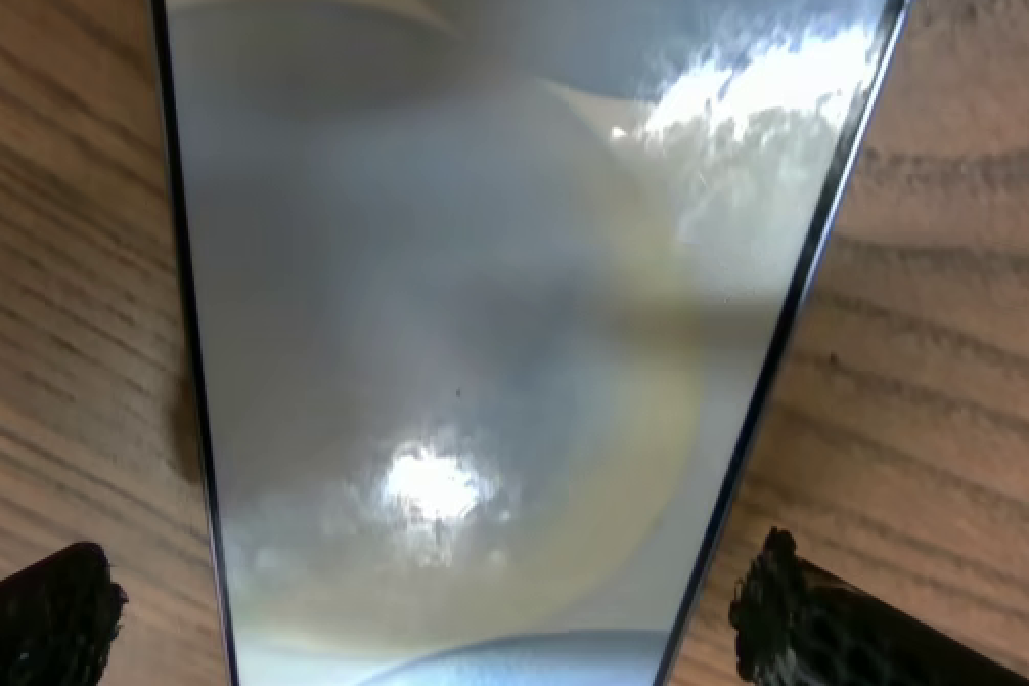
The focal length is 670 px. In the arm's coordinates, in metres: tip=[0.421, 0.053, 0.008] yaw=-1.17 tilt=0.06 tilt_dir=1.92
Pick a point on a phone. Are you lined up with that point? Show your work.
Phone: at (512, 168)
Spot straight below the gripper: (436, 549)
Gap right in the image ≈ 0.008 m
Gap up in the image ≈ 0.056 m
Image right, in the arm's axes = (cos(yaw), sin(yaw)) = (cos(-1.17), sin(-1.17)) = (0.390, -0.921)
Image up, in the arm's axes = (-sin(yaw), cos(yaw)) = (0.921, 0.390)
Move = gap right × image right + gap up × image up = 0.008 × (0.390, -0.921) + 0.056 × (0.921, 0.390) = (0.055, 0.014) m
Target = tip + move = (0.421, 0.053) + (0.055, 0.014) = (0.476, 0.067) m
Distance to move = √(0.055² + 0.014²) = 0.057 m
Lined up (within 0.02 m)? 0.057 ≥ 0.02, so no
